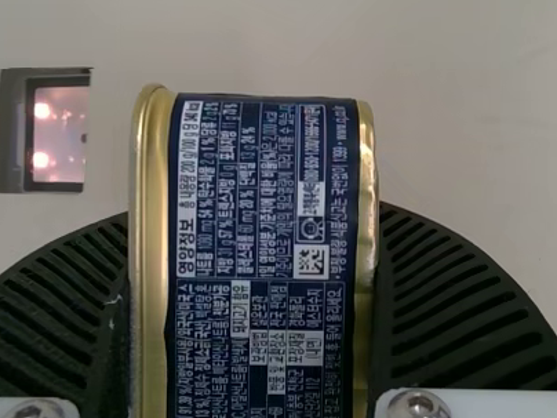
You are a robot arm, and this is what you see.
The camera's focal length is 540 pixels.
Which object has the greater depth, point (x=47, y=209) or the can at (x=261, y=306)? It's point (x=47, y=209).
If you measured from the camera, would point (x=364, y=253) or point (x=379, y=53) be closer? Closer: point (x=364, y=253)
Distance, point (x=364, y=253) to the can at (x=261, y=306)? I get 23 mm.
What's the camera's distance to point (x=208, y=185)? The depth is 106 mm.
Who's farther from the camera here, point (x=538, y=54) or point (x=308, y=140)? It would be point (x=538, y=54).
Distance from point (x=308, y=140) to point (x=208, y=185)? The distance is about 22 mm.
